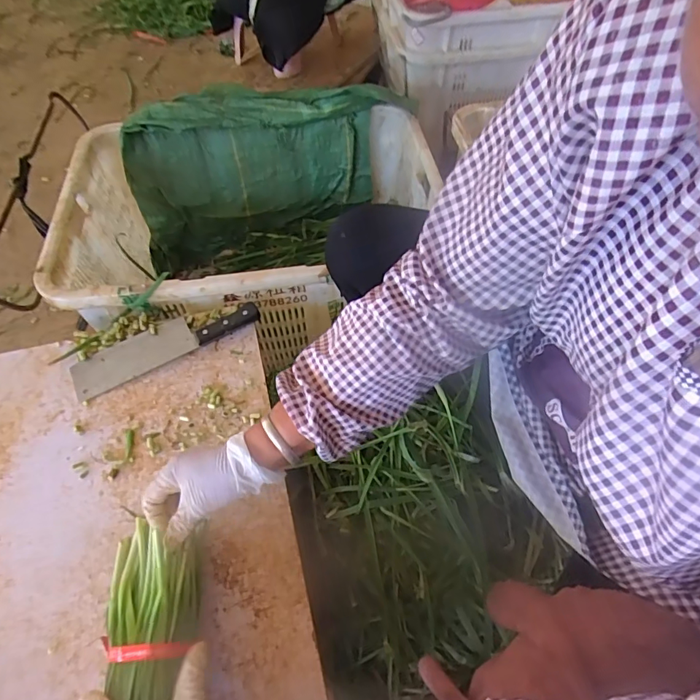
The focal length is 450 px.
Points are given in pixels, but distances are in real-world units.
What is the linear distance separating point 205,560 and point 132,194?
77.9 cm

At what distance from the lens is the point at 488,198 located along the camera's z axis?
0.32m

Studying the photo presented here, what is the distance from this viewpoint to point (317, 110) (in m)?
0.89

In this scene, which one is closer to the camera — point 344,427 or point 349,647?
point 344,427

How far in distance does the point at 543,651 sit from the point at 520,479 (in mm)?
176

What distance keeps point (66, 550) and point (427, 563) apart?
419 millimetres

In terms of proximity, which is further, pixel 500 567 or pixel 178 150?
pixel 178 150

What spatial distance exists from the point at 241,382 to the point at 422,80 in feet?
3.11

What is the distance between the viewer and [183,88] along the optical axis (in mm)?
1590

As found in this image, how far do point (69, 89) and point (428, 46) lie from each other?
1188mm

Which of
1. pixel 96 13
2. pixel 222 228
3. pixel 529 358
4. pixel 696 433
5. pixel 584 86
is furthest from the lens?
pixel 96 13

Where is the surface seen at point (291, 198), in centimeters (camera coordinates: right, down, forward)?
(-13.4, -35.1, 103.4)

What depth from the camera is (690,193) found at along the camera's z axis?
0.21m

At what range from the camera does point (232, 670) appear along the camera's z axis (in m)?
0.45

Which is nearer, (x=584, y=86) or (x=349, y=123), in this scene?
(x=584, y=86)

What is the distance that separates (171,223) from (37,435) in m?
0.56

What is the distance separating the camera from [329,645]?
57.2 centimetres

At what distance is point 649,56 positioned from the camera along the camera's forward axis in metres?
0.19

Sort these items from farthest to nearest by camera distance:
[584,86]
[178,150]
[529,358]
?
1. [178,150]
2. [529,358]
3. [584,86]

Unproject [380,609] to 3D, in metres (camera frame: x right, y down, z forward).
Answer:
(0.038, 0.325, 0.562)

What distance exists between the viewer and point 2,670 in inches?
17.59

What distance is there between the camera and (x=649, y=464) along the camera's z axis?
250 mm

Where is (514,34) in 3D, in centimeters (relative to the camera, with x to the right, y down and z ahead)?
(40.0, -76.6, 108.8)
